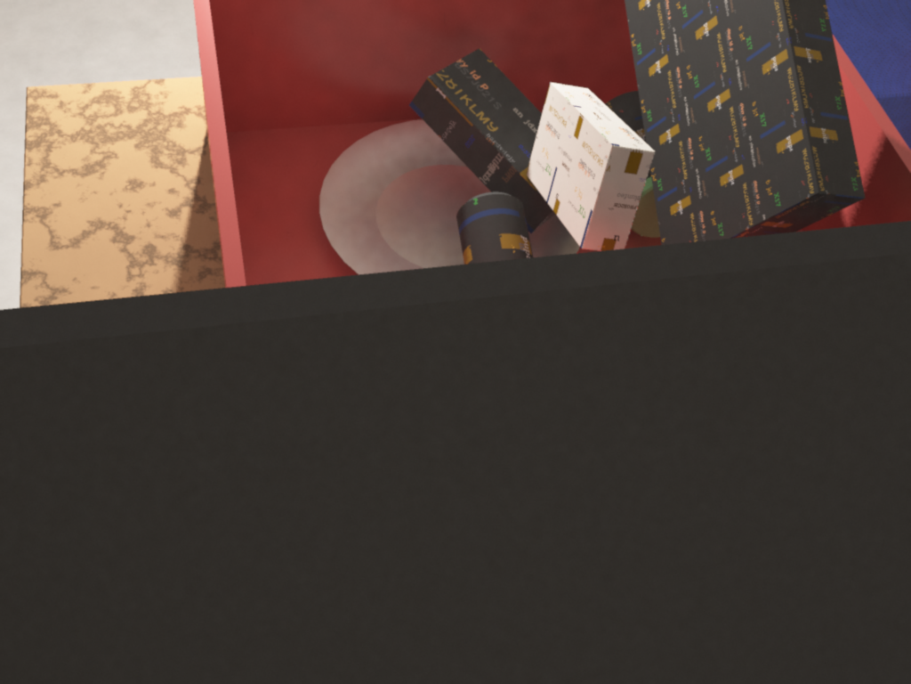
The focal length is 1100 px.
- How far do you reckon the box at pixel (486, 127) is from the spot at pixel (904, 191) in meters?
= 0.376
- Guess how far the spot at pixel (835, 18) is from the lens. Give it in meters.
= 2.532
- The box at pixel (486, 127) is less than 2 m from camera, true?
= Yep
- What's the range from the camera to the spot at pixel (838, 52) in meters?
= 1.050
